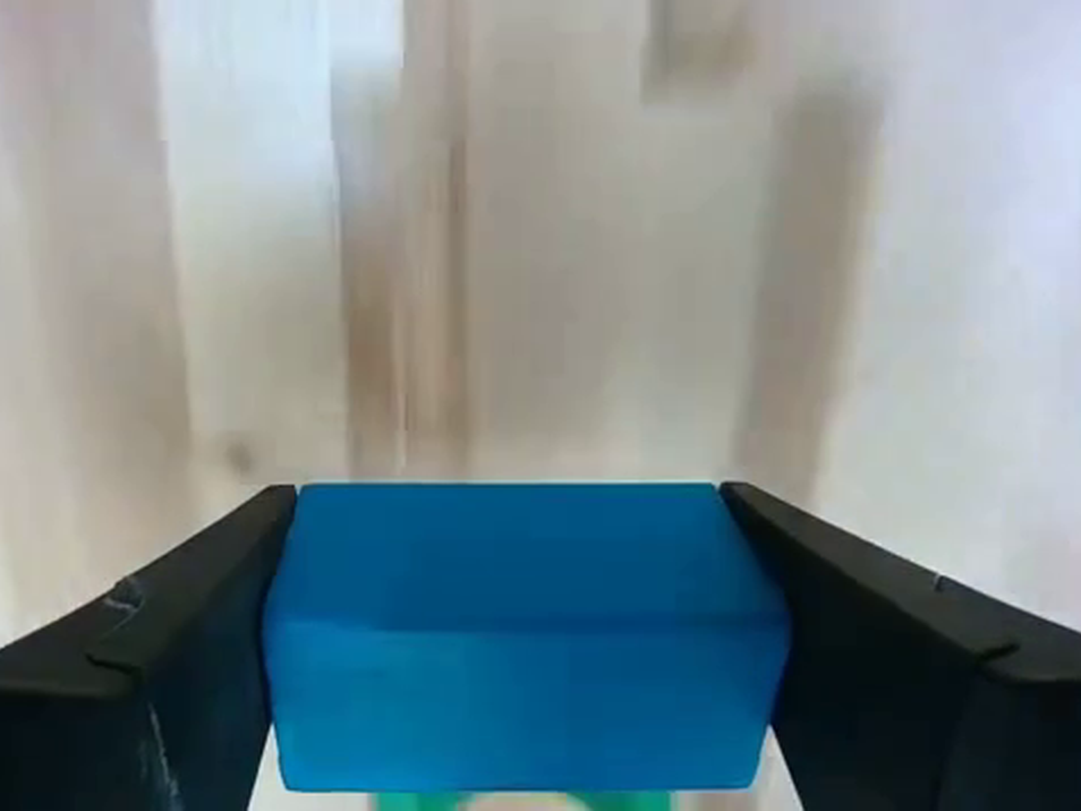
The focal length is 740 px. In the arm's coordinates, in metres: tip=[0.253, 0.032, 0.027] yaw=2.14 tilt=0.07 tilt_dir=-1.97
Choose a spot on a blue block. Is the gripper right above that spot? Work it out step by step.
Blue block: at (531, 630)
Spot straight below the gripper: (525, 522)
Offset right in the image ≈ -0.001 m
Offset up in the image ≈ 0.002 m
Image right, in the arm's axes = (cos(yaw), sin(yaw)) = (cos(2.14), sin(2.14)) = (-0.539, 0.842)
Image up, in the arm's axes = (-sin(yaw), cos(yaw)) = (-0.842, -0.539)
Move = offset right × image right + offset up × image up = -0.001 × (-0.539, 0.842) + 0.002 × (-0.842, -0.539) = (-0.001, -0.002) m
Target = tip + move = (0.253, 0.032) + (-0.001, -0.002) = (0.252, 0.030) m
Length of the move = √((-0.001)² + (-0.002)²) = 0.002 m
Lined up (within 0.02 m)? 0.002 < 0.02, so yes
